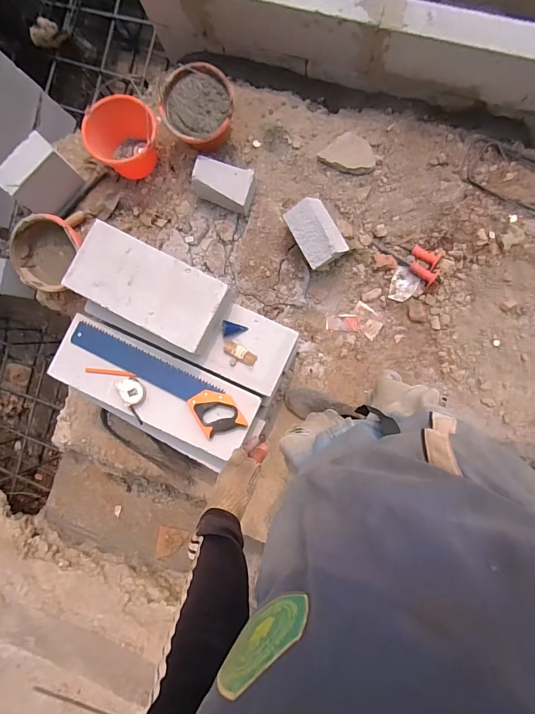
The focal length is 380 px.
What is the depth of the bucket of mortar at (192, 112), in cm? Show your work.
Endpoints: (198, 61), (198, 151)
Actual span ≈ 30.1 cm
Apparent span = 151 - 61 = 90 px
Depth = focal length · actual span / apparent span = 380 · 30.1 / 90 = 127.1 cm
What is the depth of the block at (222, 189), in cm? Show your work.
Endpoints: (191, 176), (253, 194)
Actual span ≈ 22.0 cm
Apparent span = √((253 - 191)² + (194 - 176)²) = 65 px
Depth = focal length · actual span / apparent span = 380 · 22.0 / 65 = 128.6 cm
